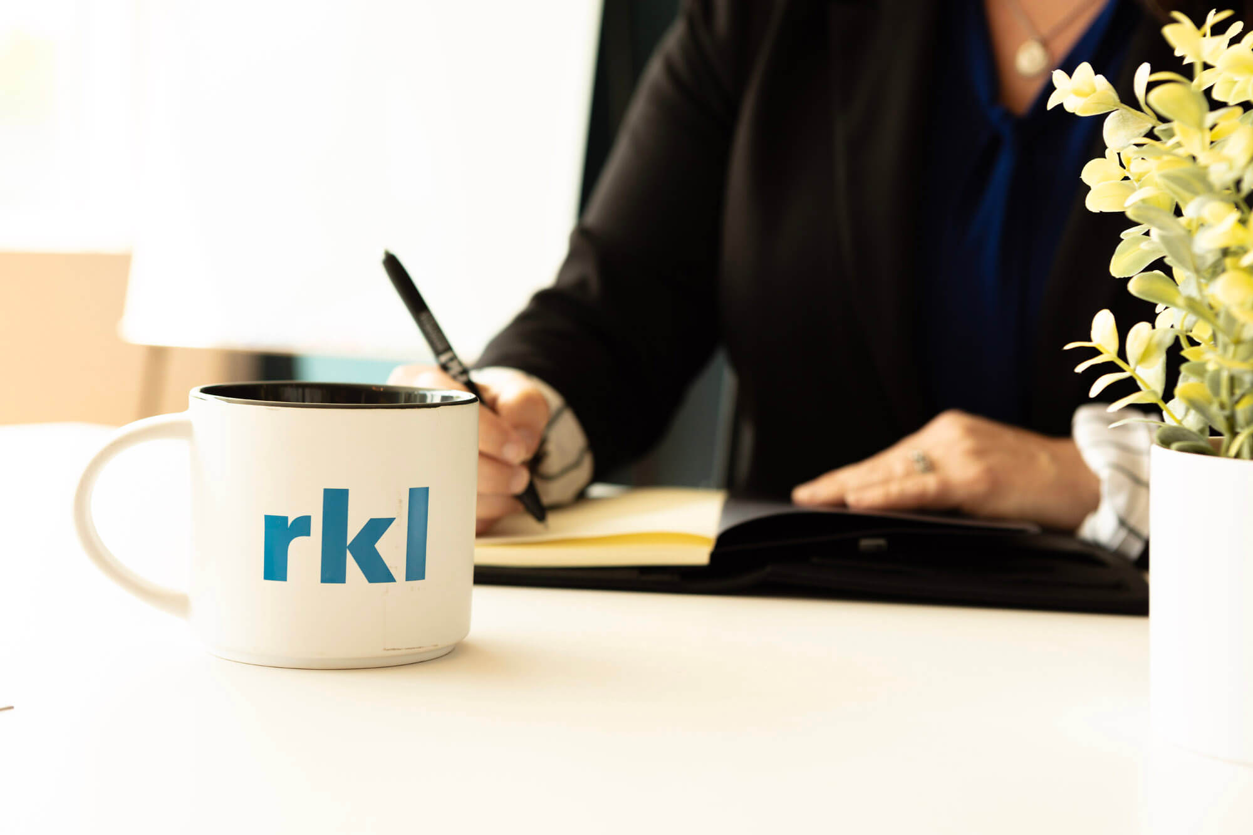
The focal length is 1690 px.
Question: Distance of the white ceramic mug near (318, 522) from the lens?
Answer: Approximately 21.8 inches.

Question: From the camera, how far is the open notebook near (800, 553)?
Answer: The depth is 28.2 inches.

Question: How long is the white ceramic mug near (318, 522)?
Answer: About 5.2 inches.

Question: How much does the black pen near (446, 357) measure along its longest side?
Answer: About 5.2 inches, I think.

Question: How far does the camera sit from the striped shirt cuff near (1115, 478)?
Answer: Close to 30.6 inches.

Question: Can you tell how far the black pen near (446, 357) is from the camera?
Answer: About 29.0 inches from the camera.

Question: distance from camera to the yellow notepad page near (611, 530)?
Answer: Looks like 29.1 inches.

